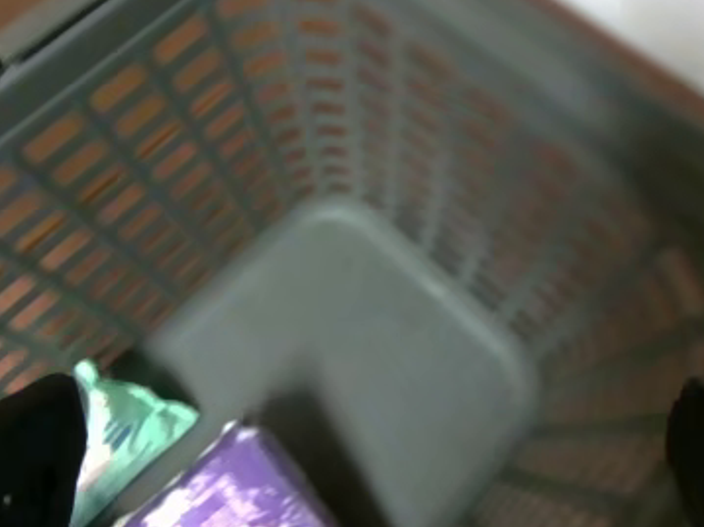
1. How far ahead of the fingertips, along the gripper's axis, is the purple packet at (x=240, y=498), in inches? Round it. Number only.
6
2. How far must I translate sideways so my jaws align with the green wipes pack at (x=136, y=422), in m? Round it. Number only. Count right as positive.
-0.15
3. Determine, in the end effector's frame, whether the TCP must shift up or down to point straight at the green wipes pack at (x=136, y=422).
down
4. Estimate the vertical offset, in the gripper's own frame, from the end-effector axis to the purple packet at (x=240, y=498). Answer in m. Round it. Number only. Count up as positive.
-0.22
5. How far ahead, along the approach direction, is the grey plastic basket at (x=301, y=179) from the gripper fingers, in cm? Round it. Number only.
34
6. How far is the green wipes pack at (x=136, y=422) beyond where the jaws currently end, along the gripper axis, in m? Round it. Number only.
0.22
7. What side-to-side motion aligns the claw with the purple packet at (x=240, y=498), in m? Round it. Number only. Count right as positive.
-0.07
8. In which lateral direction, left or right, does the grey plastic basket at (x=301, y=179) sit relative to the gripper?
left
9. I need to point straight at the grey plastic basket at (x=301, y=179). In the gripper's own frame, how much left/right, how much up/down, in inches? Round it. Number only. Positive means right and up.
[-2, -5]
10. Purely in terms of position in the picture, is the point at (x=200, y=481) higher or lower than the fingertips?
lower
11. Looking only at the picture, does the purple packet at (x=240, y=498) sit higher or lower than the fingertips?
lower
